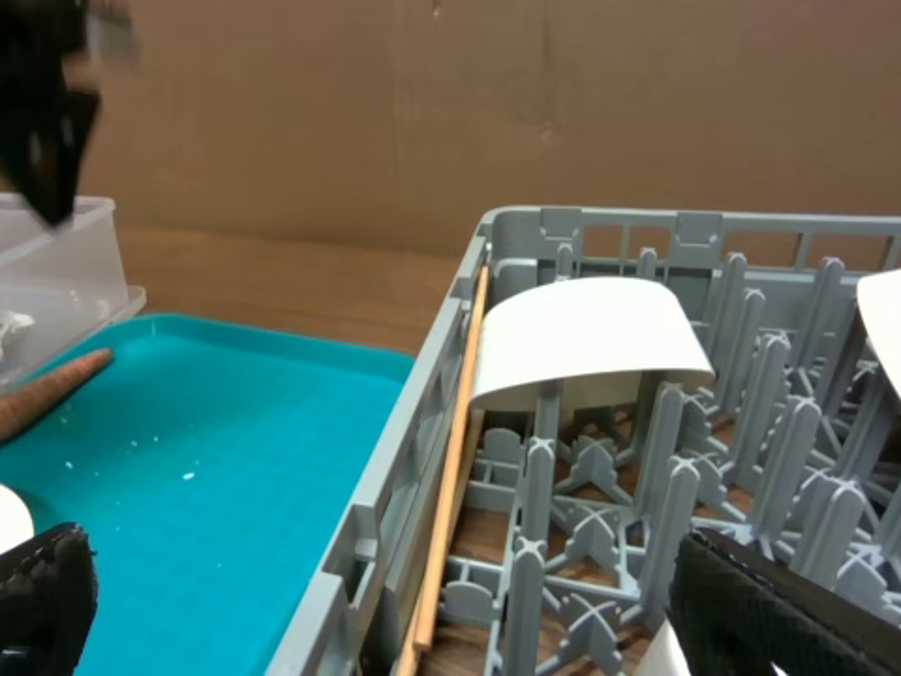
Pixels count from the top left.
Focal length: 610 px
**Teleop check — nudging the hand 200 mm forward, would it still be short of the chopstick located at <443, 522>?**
no

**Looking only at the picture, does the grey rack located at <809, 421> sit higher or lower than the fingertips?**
higher

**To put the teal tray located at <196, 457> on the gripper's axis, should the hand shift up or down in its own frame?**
down

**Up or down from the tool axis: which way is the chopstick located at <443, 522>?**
down

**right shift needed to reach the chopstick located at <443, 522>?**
yes

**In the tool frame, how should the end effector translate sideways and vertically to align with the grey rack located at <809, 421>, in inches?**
right: 6.9 in; down: 2.5 in

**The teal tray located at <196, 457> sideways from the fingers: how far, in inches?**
left: 4.7 in

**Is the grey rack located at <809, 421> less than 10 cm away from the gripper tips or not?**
no

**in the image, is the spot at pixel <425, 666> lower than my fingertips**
yes

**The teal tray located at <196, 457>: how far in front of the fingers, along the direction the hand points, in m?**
0.246 m

